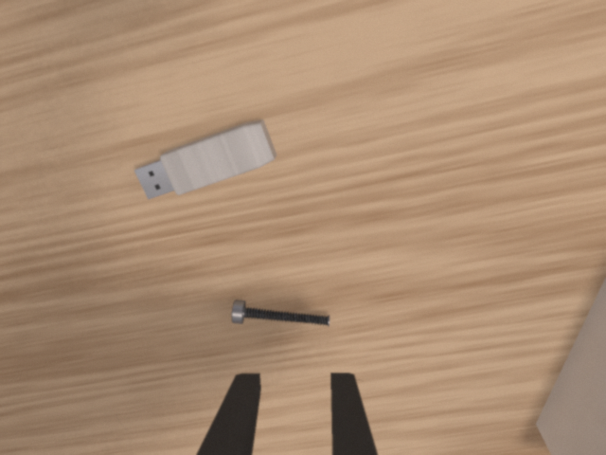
the USB stick lateral side relative to the gripper = Left
the spot at pixel [27, 63] along-axis distance ahead of gripper = 60 millimeters
the bolt side relative to gripper (left/right) = Left
Own-frame vertical TCP shift toward the USB stick = Up
the spot at pixel [414, 356] offset left or right of the jaws = Right: 47 millimeters
lateral gap from the fingertips to the spot at pixel [27, 63] = Left: 98 millimeters
shift to point the gripper at the spot at pixel [158, 117] = Left: 52 millimeters, then up: 68 millimeters
